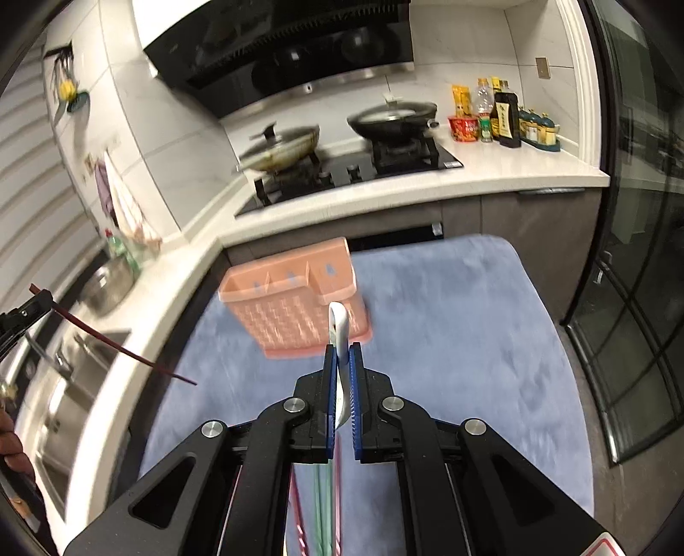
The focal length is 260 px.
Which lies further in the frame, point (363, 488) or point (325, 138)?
point (325, 138)

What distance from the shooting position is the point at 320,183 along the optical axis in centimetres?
81.9

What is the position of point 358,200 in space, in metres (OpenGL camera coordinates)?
(0.039, 0.226, -0.663)

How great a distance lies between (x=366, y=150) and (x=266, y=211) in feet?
1.754

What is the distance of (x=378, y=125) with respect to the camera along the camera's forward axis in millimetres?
703

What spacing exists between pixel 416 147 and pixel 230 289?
779mm

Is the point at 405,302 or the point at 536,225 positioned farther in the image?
the point at 536,225

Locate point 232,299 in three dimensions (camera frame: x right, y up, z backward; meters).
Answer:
(-0.151, -0.016, -0.336)

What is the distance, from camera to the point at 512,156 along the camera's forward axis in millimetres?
673

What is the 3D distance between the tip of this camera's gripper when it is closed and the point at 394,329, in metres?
0.282

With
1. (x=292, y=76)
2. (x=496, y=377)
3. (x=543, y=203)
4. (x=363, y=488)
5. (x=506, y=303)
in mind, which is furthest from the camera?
(x=292, y=76)

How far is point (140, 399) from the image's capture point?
0.407m

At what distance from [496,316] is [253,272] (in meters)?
0.375

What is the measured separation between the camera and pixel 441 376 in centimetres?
32.0

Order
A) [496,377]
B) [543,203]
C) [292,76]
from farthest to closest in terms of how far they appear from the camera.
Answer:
1. [292,76]
2. [543,203]
3. [496,377]

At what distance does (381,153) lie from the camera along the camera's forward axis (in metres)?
0.838

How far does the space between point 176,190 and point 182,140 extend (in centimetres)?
22.3

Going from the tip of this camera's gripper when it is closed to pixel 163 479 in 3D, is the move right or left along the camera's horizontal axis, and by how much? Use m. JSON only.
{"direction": "left", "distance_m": 0.046}

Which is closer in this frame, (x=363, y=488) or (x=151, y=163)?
(x=363, y=488)

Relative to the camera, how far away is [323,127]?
3.387 feet

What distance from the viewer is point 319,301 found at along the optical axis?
0.335m

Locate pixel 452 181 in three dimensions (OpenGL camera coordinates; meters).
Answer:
(0.283, 0.276, -0.612)

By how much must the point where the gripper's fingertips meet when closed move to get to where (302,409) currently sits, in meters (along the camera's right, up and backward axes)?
(-0.014, -0.001, 0.054)

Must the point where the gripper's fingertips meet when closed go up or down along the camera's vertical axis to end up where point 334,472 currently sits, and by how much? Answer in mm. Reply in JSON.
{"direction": "down", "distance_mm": 187}

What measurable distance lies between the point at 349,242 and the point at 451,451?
0.727 m

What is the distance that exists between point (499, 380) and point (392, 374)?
0.485ft

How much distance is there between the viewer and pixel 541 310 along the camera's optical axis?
334mm
